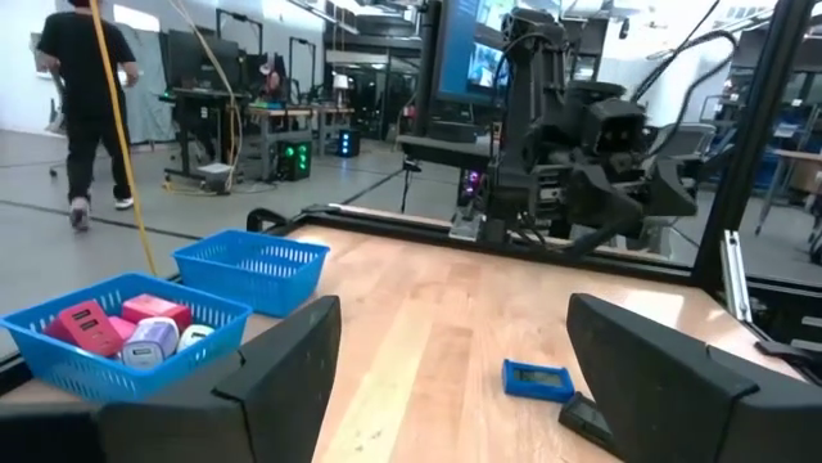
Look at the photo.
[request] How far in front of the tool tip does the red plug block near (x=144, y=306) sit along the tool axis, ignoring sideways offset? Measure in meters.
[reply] Approximately 0.226 m.
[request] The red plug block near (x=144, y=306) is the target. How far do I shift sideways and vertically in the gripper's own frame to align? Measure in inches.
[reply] To line the gripper up with the red plug block near (x=144, y=306) in its own frame, it should move 9.9 in to the left and 5.1 in down.
